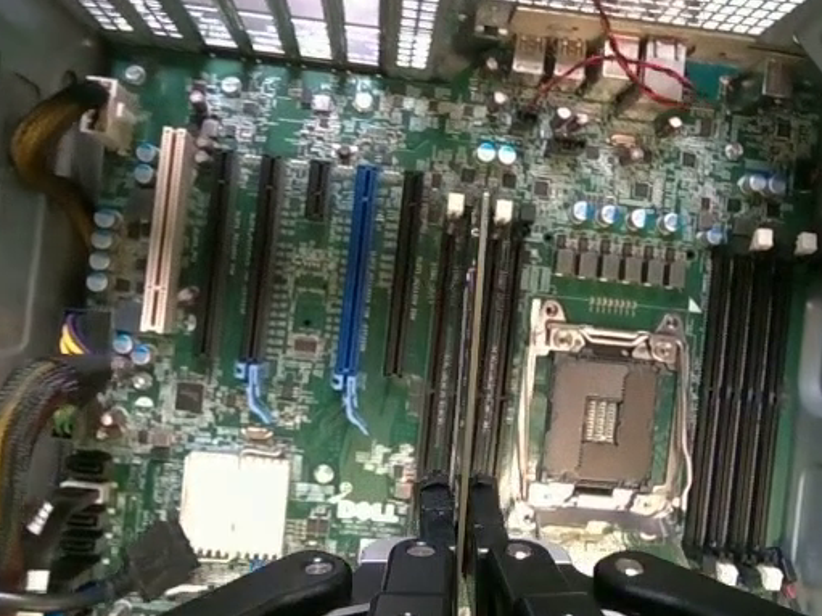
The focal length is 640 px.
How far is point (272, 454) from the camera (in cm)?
27.0
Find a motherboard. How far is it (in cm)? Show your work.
Position in the image: (365, 283)
Edge pixels: (61, 339), (775, 333)
Apparent size = sqrt((775 - 61)**2 + (339 - 333)**2) = 714 px
Physical size ~ 30.5 cm
Depth = focal length * physical size / apparent size = 640 * 30.5 / 714 = 27.3 cm
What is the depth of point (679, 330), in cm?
28.6
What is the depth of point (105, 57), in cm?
27.3
